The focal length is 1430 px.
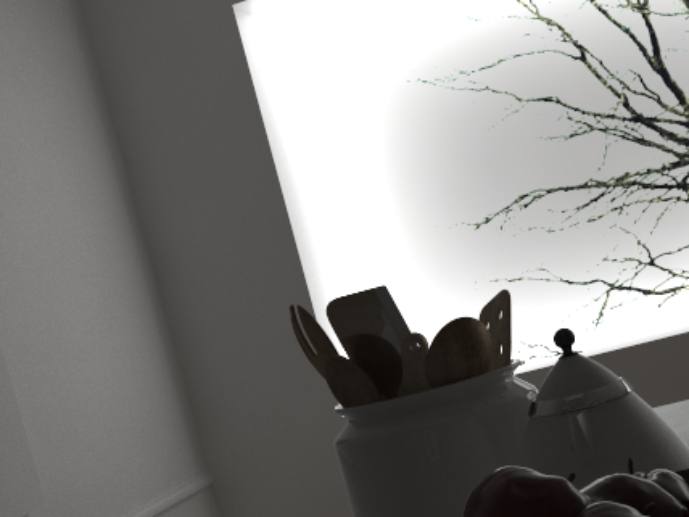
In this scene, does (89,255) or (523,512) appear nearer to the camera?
(523,512)

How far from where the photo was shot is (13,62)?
3826 millimetres

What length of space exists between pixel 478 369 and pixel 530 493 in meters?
0.47

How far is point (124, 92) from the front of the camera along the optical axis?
4380 mm

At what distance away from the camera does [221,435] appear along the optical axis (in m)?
4.35

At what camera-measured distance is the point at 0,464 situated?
308cm

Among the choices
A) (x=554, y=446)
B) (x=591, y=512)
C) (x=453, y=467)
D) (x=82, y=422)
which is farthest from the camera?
(x=82, y=422)

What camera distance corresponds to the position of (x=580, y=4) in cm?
446

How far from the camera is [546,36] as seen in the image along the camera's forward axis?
4.49 metres

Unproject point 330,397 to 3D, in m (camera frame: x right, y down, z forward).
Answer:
(-0.04, 0.42, 4.26)

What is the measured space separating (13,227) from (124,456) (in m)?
0.69

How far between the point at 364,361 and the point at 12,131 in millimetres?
2739

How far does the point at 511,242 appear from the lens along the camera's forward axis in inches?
179

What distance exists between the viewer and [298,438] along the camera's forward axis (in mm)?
4287

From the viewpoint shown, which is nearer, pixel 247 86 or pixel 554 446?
pixel 554 446

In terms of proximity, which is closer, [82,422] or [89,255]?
[82,422]

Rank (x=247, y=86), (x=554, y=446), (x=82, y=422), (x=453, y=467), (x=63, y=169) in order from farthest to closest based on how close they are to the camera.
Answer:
(x=247, y=86), (x=63, y=169), (x=82, y=422), (x=453, y=467), (x=554, y=446)

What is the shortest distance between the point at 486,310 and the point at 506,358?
71 millimetres

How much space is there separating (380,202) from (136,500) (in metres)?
1.35

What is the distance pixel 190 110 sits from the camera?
433 centimetres

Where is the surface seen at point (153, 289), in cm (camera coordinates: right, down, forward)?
(-57, 9, 434)

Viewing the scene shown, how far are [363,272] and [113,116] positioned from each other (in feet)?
3.04

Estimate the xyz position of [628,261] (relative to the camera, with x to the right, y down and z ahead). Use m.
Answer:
(0.89, 0.01, 4.45)
